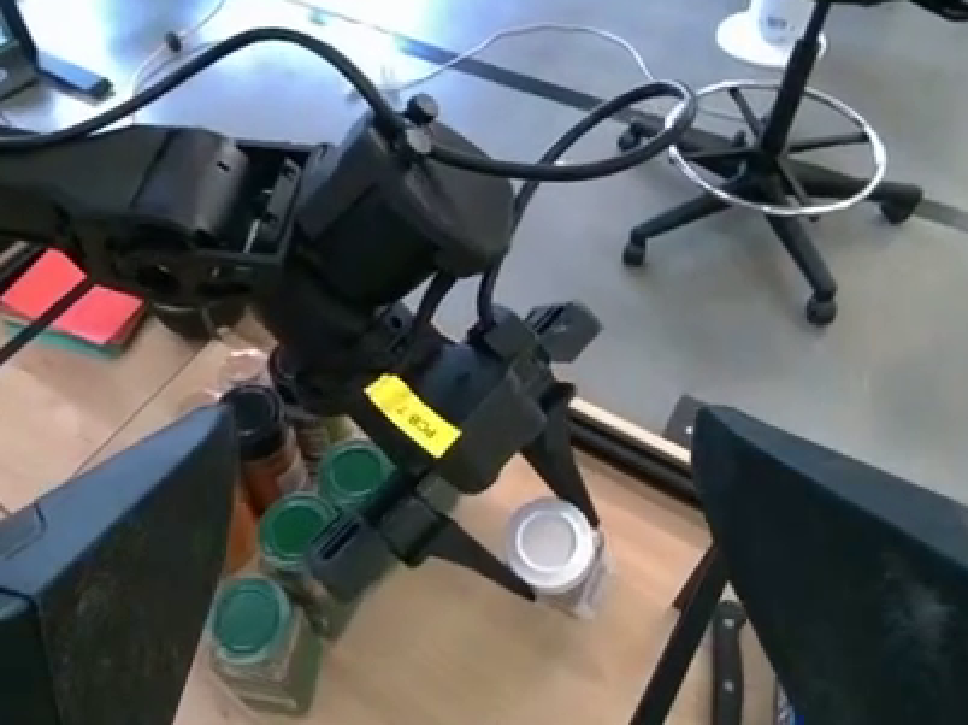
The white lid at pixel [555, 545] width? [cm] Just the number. 4.5
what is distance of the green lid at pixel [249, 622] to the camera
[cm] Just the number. 39.0
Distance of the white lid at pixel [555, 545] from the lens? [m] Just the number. 0.391
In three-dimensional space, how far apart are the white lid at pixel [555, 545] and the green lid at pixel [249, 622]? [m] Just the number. 0.158
